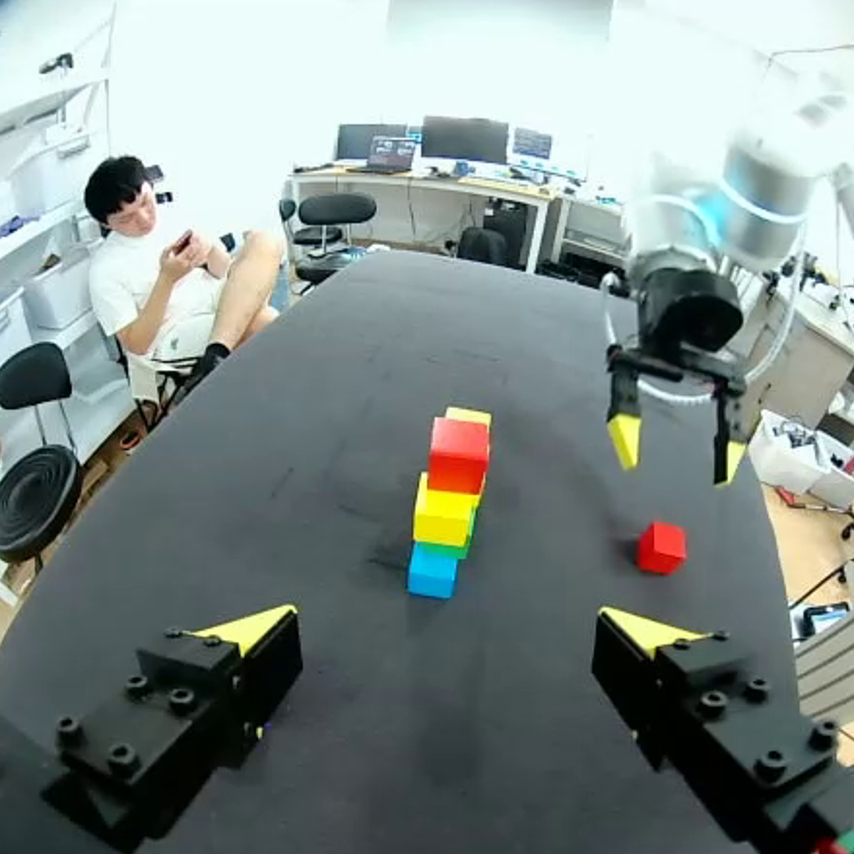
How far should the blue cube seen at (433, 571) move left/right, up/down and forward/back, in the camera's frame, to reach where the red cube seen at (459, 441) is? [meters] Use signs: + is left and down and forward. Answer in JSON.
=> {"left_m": -0.015, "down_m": -0.082, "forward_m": -0.043}
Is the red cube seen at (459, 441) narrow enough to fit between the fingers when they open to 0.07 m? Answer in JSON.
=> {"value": true}
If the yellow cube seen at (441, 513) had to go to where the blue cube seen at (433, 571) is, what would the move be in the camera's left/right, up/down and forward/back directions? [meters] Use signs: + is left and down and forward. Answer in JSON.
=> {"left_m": 0.005, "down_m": 0.043, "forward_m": 0.039}
